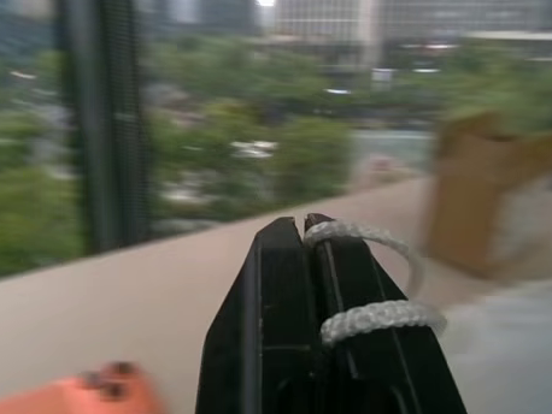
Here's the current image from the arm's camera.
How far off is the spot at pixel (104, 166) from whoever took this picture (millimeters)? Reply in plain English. The spot at pixel (104, 166) has a depth from the camera of 832 mm.
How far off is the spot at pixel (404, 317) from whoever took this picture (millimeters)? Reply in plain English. The spot at pixel (404, 317) has a depth from the camera of 64 mm.
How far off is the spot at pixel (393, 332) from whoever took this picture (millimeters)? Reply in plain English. The spot at pixel (393, 332) has a depth from the camera of 63 mm.
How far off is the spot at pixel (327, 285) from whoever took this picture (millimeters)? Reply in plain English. The spot at pixel (327, 285) has a depth from the camera of 70 mm.
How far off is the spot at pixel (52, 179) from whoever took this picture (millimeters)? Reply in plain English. The spot at pixel (52, 179) has a depth from the camera of 889 mm.
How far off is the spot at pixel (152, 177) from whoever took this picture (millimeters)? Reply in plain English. The spot at pixel (152, 177) has a depth from the camera of 927 mm.
